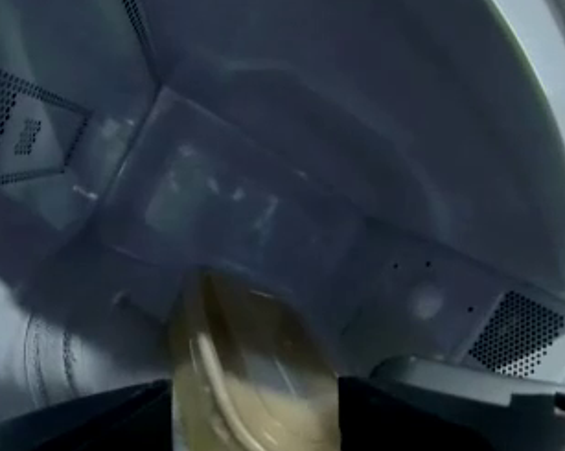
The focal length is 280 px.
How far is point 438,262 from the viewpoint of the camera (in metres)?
0.237

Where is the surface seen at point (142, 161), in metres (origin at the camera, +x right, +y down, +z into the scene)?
(-0.140, -0.067, 0.257)

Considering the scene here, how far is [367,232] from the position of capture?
333mm

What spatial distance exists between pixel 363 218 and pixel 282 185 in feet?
0.359

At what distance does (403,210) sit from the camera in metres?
0.251

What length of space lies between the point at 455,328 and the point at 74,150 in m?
0.333

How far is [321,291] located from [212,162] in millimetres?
202

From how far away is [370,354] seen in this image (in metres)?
0.246

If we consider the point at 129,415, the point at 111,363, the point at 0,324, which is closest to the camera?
the point at 129,415

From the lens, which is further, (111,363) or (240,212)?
(240,212)

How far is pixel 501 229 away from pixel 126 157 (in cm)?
31.9

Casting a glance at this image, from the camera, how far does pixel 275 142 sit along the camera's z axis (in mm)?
270

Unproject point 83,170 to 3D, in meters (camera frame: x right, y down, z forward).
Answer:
(-0.169, -0.050, 0.202)

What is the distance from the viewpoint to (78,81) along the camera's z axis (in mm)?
128

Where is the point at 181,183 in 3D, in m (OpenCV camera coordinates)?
(-0.105, -0.046, 0.278)

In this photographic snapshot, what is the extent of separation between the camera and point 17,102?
89 mm

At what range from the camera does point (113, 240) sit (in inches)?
9.87

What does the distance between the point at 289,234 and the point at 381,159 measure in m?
0.152

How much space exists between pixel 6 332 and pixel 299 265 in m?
0.286

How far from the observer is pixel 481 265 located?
0.203 metres

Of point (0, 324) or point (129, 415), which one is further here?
point (0, 324)

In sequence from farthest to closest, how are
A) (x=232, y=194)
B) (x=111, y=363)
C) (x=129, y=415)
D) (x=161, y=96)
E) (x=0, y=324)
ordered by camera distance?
(x=232, y=194)
(x=161, y=96)
(x=111, y=363)
(x=0, y=324)
(x=129, y=415)

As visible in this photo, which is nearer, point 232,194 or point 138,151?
point 138,151
